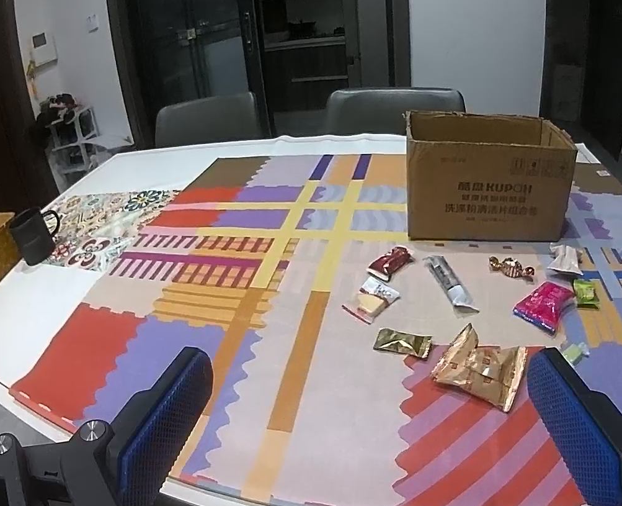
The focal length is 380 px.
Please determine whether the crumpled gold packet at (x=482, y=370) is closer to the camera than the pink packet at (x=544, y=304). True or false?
true
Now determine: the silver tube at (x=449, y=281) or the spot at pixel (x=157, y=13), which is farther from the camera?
The spot at pixel (x=157, y=13) is the farther one.
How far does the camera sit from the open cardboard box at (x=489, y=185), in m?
The open cardboard box at (x=489, y=185) sits about 0.457m away.
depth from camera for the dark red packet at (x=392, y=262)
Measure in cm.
That's 48.4cm.
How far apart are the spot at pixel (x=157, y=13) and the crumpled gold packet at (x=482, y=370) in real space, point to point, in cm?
Looks like 219.3cm.
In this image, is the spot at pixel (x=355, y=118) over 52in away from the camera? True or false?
false
